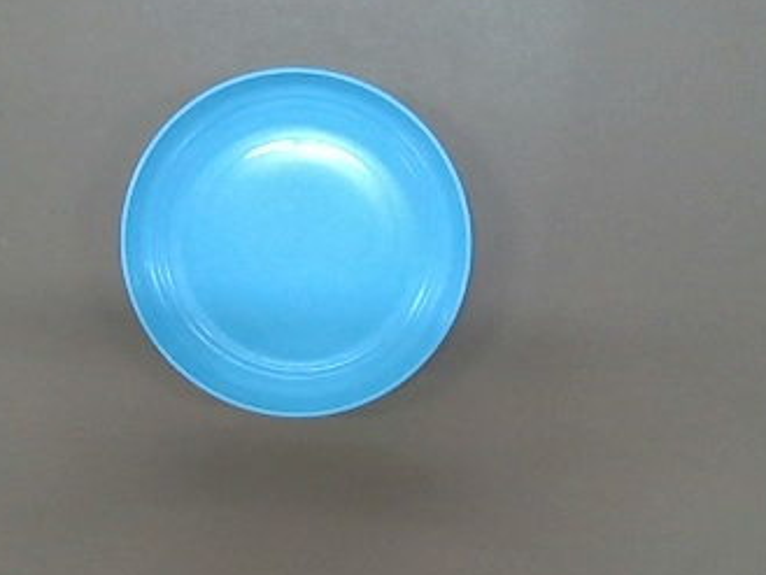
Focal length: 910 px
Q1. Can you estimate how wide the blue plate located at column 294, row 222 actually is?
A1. Roughly 19.6 cm.

